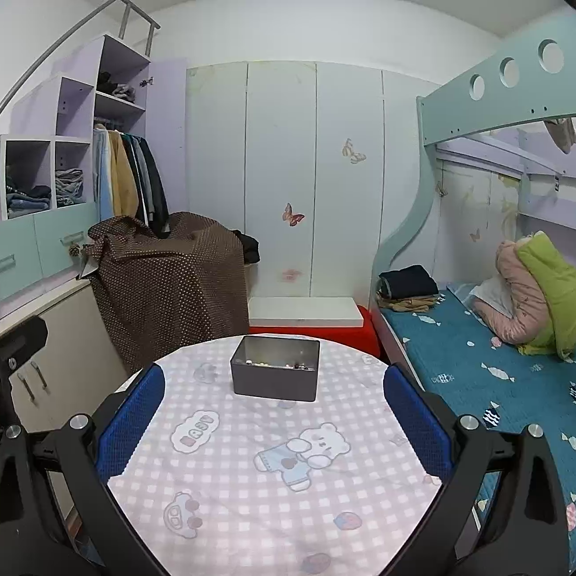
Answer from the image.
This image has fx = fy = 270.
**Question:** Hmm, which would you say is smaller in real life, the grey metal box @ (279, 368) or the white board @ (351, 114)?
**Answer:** the grey metal box

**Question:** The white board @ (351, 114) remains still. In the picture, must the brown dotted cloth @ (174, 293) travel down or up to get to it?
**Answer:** up

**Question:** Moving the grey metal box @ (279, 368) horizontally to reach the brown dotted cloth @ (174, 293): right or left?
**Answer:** left

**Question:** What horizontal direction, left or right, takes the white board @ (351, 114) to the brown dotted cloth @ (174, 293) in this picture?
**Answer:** left

